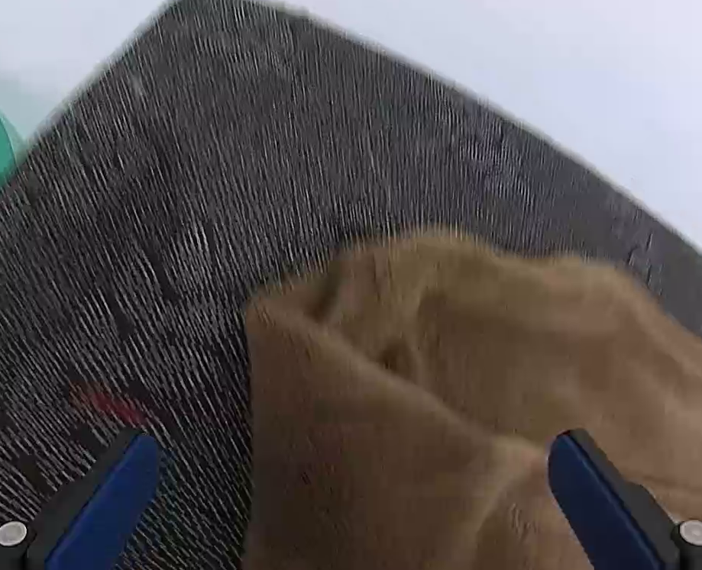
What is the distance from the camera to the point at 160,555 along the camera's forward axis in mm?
116

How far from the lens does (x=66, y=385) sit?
0.129m

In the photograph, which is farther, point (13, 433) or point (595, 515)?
point (13, 433)

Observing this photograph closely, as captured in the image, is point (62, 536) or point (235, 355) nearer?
point (62, 536)

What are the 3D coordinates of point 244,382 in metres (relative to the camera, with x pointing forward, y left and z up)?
(0.155, 0.037, -0.033)

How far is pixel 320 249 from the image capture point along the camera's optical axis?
195 millimetres

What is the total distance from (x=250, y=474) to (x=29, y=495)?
0.242 ft

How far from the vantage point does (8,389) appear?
4.71 inches

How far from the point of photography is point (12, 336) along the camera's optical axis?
12.8cm

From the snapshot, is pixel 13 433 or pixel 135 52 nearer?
pixel 13 433

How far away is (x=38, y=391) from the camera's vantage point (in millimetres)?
124

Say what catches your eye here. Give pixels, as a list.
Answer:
- black patterned cloth (210, 197)
- brown plush towel (477, 388)

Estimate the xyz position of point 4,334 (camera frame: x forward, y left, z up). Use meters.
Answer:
(0.127, 0.118, -0.016)

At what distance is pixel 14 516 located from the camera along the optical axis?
0.332 feet

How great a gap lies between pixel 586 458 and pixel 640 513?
21 mm

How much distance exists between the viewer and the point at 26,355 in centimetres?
12.7

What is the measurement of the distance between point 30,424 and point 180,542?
61 millimetres
